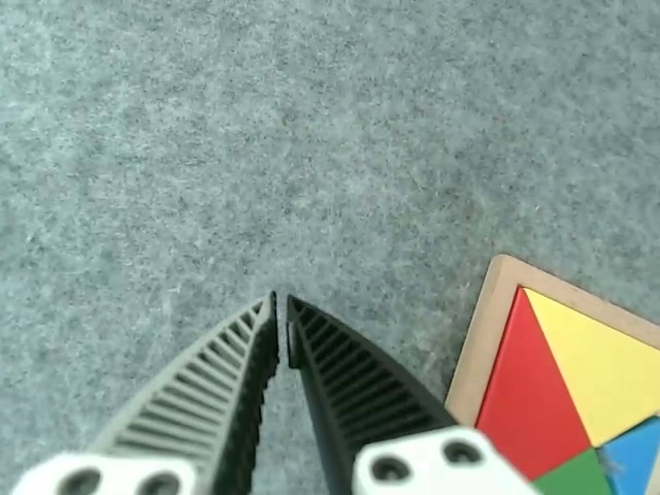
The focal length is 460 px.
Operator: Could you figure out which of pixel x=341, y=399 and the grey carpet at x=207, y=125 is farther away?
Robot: the grey carpet at x=207, y=125
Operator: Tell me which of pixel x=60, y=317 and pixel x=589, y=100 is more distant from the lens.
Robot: The more distant is pixel x=589, y=100.
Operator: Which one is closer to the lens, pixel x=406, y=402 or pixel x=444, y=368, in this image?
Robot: Pixel x=406, y=402 is closer to the camera.
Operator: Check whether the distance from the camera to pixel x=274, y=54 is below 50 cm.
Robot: yes
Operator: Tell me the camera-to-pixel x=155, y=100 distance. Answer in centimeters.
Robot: 19.7 cm from the camera.
